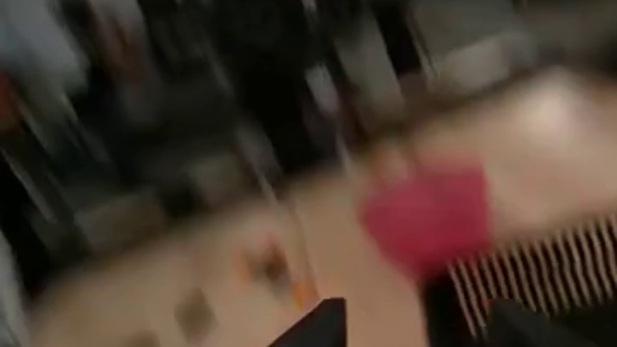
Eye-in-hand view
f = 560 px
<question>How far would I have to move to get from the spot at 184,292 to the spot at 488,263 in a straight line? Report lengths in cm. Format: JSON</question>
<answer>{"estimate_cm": 32.7}</answer>
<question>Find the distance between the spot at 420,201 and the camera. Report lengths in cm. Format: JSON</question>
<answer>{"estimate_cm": 45.4}</answer>
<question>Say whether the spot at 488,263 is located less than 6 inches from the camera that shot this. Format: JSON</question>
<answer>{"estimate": false}</answer>
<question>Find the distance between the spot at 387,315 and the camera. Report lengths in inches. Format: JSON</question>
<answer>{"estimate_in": 15.8}</answer>
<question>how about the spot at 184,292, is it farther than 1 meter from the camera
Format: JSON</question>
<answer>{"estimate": false}</answer>
